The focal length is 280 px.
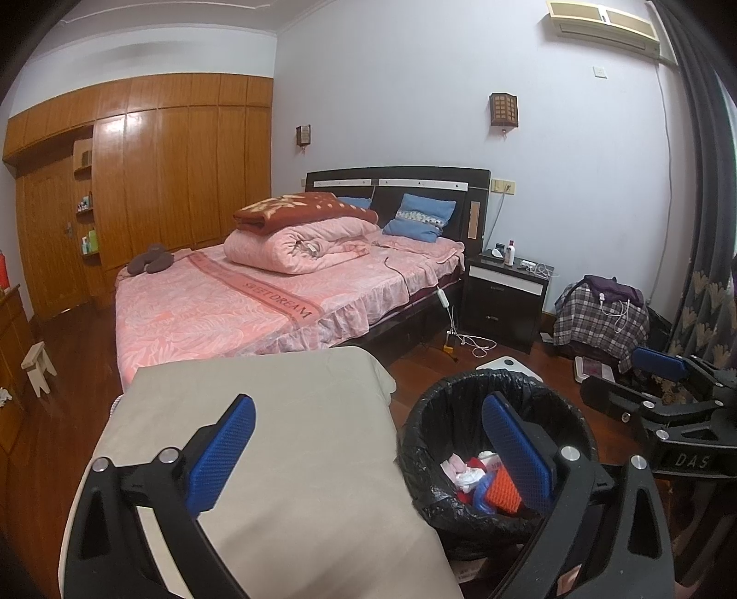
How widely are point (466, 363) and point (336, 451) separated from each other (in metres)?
1.185

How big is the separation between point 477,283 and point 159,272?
1976mm

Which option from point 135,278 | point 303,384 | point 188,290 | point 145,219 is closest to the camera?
point 303,384

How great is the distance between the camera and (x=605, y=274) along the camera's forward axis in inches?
51.25

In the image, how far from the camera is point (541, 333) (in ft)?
5.464

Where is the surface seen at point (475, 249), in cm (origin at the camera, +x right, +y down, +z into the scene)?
(73.0, -43.7, 180.0)

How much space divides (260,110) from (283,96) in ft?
1.168

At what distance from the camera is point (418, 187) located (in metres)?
1.955

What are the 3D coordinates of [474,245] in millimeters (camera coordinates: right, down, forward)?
(724, -469, 1797)

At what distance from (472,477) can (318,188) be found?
2809 millimetres

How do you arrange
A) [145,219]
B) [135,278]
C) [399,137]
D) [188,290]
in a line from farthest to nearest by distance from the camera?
[145,219]
[399,137]
[135,278]
[188,290]

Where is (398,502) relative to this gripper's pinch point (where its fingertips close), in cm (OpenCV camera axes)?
(3.8, 20.9, 17.4)

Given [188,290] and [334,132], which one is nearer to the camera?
[188,290]

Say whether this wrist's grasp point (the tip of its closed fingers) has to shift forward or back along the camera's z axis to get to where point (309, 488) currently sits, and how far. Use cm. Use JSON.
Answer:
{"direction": "forward", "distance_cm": 19.2}

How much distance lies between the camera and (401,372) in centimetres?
137.3

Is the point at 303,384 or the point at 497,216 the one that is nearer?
the point at 303,384

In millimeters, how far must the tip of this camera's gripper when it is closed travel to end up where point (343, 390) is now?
399

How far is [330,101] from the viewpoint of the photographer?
224.2 centimetres

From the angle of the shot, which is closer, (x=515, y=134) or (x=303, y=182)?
(x=515, y=134)

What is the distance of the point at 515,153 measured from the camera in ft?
4.740

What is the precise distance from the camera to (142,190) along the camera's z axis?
2.053m

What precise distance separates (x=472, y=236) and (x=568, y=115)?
1140mm

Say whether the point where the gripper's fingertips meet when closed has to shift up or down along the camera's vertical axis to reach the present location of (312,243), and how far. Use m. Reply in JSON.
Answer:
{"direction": "up", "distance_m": 0.371}

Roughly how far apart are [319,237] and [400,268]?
0.431 m

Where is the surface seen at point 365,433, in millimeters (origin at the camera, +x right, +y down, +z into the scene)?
(-4, 189, 418)

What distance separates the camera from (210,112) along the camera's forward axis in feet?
7.382

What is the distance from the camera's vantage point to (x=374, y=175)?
218.7cm
